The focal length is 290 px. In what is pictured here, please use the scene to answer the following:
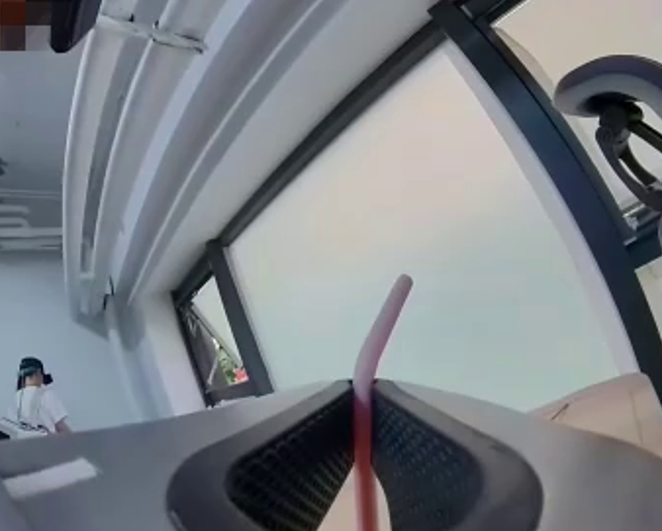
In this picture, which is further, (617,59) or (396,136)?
(396,136)

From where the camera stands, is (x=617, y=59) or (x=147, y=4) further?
(x=147, y=4)

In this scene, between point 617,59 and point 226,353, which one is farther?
point 226,353

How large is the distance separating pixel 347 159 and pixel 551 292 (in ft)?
2.85

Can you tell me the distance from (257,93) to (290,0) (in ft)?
1.09

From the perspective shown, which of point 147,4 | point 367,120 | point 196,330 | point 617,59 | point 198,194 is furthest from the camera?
point 196,330

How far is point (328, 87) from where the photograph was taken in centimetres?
93.7

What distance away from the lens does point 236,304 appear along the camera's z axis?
1.74 meters

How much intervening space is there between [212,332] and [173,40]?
212.4 centimetres

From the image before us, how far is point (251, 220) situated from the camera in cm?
159.8

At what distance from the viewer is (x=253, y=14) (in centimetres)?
78.0

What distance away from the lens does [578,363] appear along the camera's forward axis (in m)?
0.67

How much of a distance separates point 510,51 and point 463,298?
2.486ft

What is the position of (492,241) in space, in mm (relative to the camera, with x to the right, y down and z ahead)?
(483, -66, 808)

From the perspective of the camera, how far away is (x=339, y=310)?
1.26 m

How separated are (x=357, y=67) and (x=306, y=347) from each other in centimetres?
122.1

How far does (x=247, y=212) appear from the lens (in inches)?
60.69

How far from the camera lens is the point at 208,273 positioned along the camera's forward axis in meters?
1.93

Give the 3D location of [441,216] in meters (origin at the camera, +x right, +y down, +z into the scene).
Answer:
(0.358, -0.157, 0.909)

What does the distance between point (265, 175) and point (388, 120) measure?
0.64m

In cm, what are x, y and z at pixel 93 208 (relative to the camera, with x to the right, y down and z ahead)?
(-140.1, -30.2, 151.1)

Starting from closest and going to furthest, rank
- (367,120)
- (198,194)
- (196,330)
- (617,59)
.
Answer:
(617,59) < (367,120) < (198,194) < (196,330)

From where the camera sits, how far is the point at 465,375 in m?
0.92
